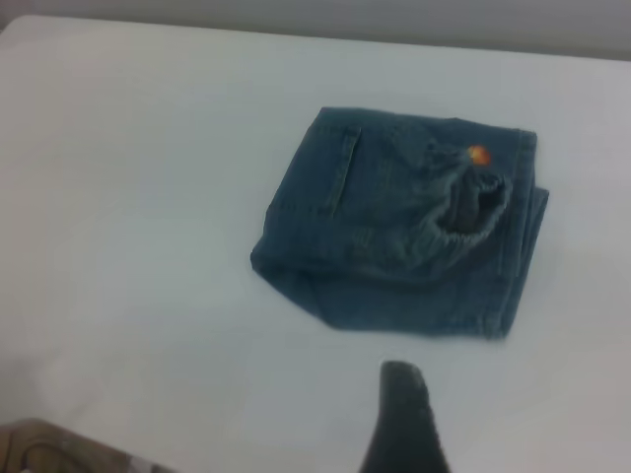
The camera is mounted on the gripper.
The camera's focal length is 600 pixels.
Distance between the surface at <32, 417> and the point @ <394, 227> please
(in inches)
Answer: It's about 16.1 inches.
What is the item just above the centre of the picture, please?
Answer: Folded dark blue denim-like fabric
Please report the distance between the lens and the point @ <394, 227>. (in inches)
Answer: Roughly 23.1 inches from the viewpoint.
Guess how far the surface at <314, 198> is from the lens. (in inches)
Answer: It's 25.1 inches away.
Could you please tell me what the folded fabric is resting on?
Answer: The folded fabric is on a plain white surface.
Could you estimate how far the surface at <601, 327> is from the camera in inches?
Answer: 21.7 inches from the camera.
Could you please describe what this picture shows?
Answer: A folded piece of dark blue denim-like fabric lies on a plain white surface, with a small orange spot on it and a dark gripper part at the bottom edge.
